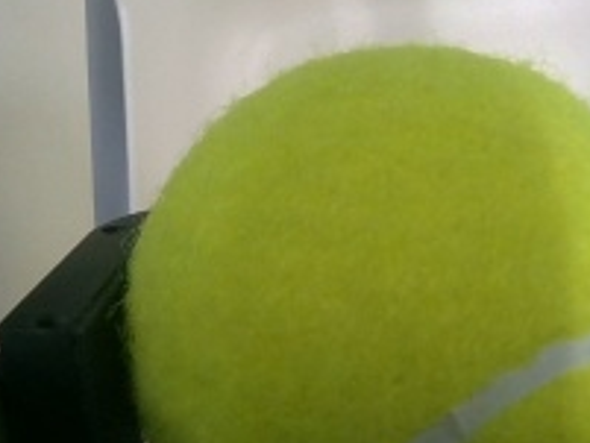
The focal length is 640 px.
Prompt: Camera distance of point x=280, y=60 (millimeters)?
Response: 254 millimeters or so.

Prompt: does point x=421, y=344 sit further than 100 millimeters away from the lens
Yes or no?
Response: No

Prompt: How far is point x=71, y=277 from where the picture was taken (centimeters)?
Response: Approximately 8.4 centimeters.

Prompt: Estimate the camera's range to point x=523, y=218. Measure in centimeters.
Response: I'd say 6.2 centimeters.

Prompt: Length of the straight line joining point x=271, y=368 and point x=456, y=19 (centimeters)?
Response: 21.8 centimeters

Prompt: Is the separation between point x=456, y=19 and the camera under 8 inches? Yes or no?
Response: No

